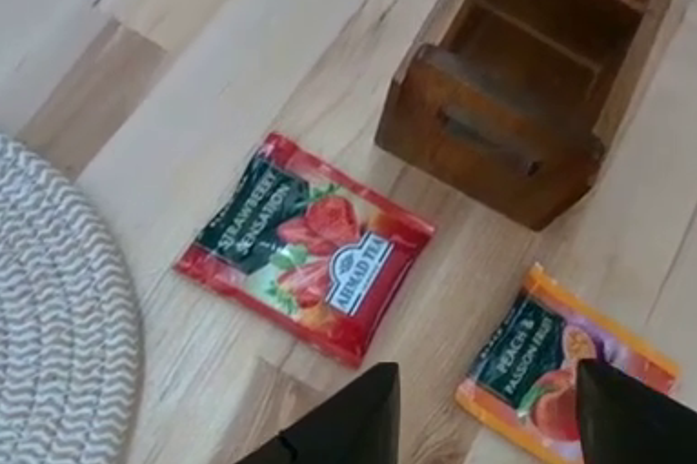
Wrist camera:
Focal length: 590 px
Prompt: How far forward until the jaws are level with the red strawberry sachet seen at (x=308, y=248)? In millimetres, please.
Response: Approx. 115 mm

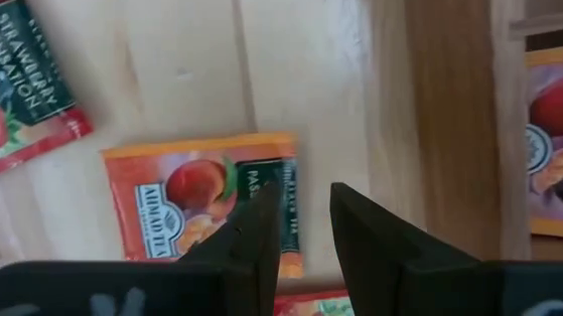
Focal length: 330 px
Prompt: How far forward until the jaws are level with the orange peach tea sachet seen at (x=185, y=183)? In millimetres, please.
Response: Approx. 20 mm

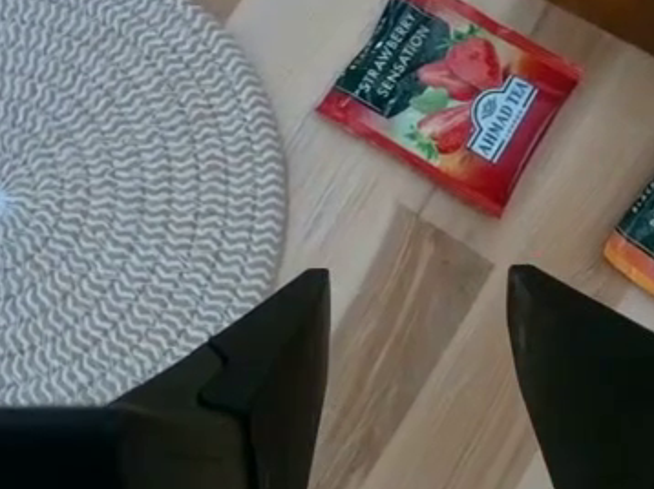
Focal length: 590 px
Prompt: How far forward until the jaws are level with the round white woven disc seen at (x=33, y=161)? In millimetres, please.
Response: Approx. 97 mm

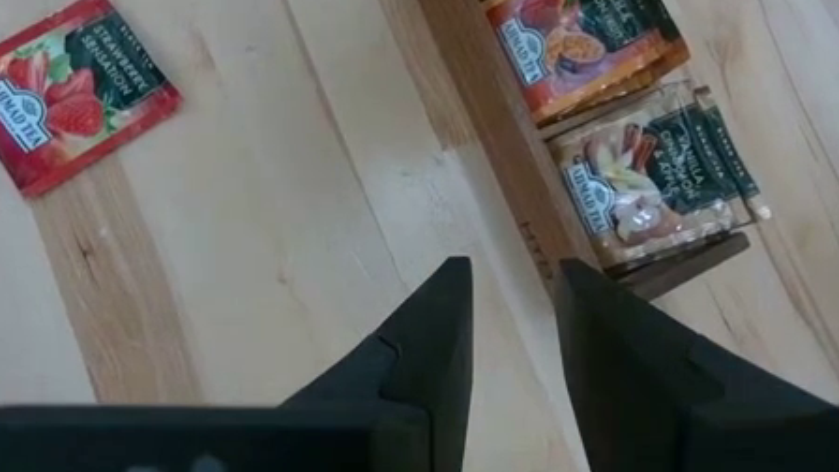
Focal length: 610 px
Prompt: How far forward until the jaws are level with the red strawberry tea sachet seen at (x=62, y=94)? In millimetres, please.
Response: Approx. 160 mm

